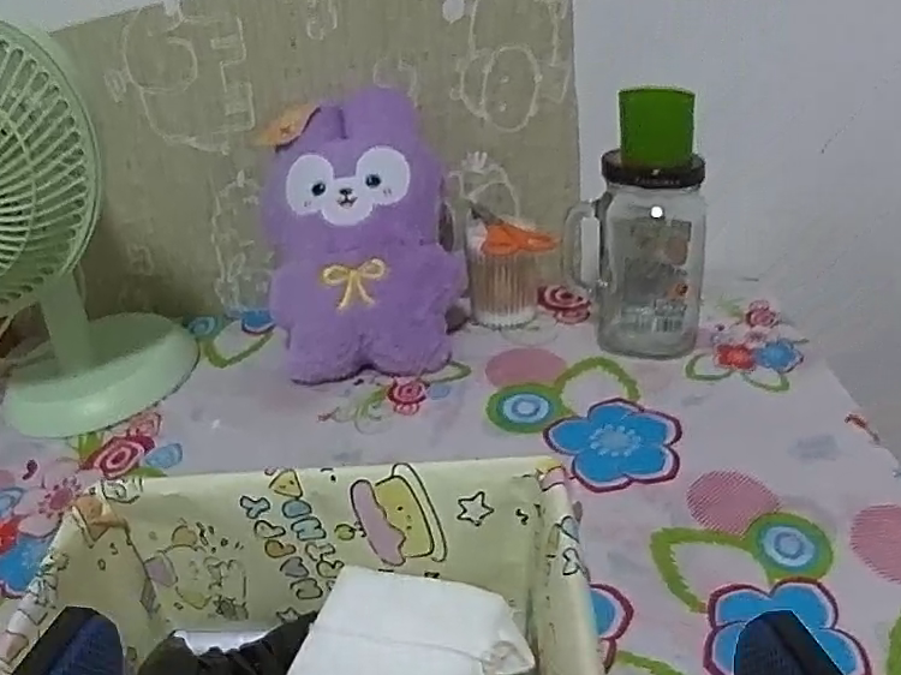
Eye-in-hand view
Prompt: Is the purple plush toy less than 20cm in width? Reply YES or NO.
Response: YES

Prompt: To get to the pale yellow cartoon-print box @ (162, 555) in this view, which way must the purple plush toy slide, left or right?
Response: left

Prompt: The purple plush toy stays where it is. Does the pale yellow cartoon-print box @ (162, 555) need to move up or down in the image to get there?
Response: up

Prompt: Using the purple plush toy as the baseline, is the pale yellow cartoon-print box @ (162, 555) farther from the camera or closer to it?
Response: closer

